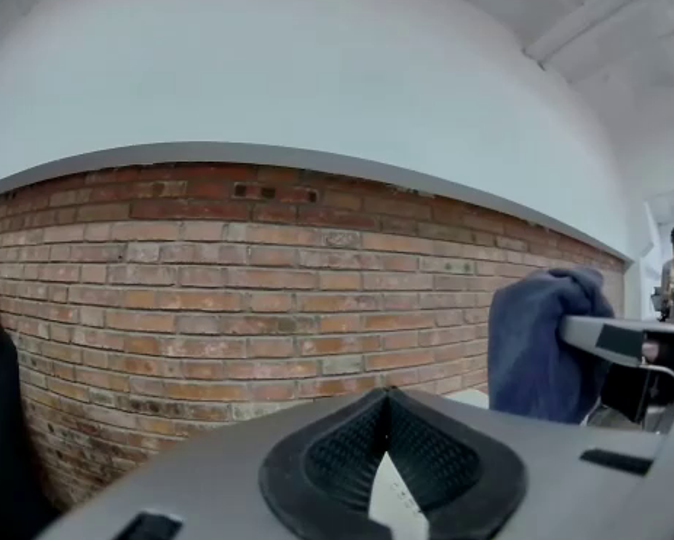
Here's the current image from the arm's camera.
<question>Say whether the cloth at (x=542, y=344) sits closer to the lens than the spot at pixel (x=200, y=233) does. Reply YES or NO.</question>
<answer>YES</answer>
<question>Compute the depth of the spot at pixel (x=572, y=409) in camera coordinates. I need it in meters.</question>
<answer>0.100</answer>
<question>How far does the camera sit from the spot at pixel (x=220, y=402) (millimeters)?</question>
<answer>517</answer>
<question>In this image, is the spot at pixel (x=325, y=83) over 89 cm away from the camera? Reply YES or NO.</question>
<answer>NO</answer>
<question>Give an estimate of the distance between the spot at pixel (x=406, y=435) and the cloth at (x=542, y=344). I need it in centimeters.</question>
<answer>14.8</answer>
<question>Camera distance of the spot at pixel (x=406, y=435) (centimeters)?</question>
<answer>7.7</answer>
